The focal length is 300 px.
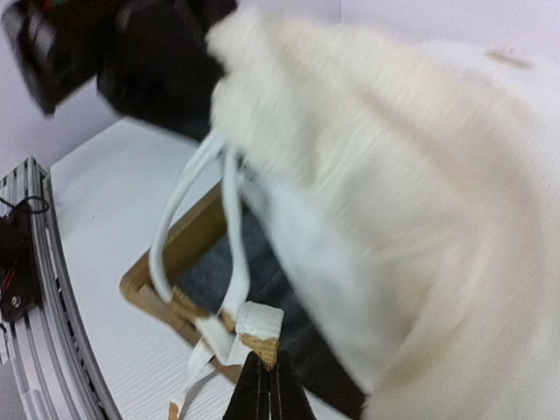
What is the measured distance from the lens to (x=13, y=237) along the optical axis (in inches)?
11.99

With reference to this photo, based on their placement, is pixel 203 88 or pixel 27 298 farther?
pixel 27 298

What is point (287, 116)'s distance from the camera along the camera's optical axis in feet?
0.224

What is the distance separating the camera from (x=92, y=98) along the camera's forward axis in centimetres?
42.2

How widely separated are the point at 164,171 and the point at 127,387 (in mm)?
271

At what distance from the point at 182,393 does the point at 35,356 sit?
0.617ft

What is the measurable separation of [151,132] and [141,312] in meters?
0.286

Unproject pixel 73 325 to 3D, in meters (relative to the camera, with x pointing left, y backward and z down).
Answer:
(0.225, -0.270, 0.130)

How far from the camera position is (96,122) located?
455 mm

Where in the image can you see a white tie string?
(228, 220)

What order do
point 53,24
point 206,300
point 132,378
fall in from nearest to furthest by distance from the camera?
point 53,24
point 206,300
point 132,378

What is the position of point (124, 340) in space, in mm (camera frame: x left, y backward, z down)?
(151, -260, 132)

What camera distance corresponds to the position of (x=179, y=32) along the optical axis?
8.1 cm

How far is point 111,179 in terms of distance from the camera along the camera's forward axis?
390 mm

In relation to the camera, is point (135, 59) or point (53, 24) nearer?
point (53, 24)

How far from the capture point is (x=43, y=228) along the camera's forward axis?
0.351m

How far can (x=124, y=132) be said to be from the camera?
451mm

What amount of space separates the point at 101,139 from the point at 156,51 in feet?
1.510
